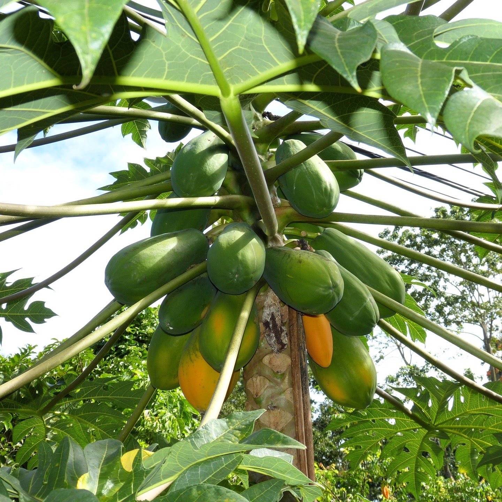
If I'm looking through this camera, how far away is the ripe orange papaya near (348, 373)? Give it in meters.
About 1.53 m.
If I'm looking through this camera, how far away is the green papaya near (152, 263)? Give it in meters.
About 1.46 m.
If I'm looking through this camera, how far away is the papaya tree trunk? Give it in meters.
About 1.55 m.
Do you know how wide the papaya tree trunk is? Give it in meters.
About 0.13 m.
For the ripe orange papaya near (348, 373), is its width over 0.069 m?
Yes.
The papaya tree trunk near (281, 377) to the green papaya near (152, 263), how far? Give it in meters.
About 0.36 m.
